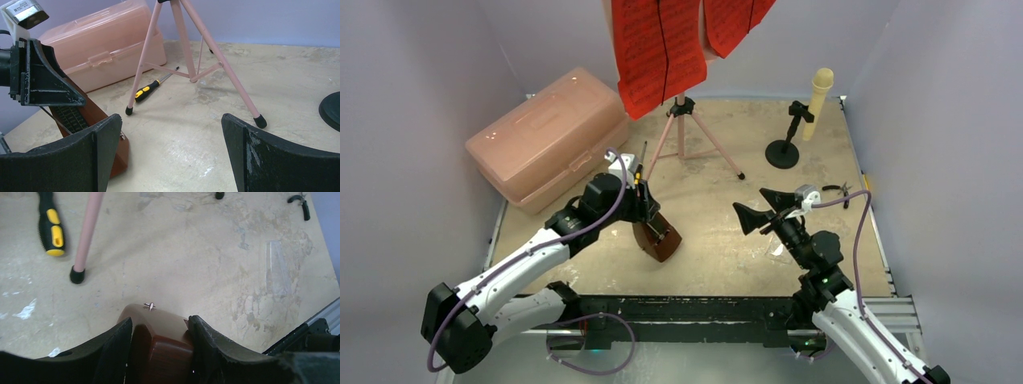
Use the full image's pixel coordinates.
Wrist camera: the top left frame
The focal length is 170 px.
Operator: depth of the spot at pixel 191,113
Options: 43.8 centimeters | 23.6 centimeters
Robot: 43.8 centimeters
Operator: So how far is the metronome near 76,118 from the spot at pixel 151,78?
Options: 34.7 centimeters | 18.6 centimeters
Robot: 34.7 centimeters
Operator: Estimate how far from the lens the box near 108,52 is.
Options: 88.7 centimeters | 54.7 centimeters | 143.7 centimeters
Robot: 54.7 centimeters
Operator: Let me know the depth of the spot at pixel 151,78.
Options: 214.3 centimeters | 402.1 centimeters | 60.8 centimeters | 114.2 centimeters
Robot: 60.8 centimeters
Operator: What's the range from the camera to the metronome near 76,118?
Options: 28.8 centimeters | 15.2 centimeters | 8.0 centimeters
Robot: 28.8 centimeters
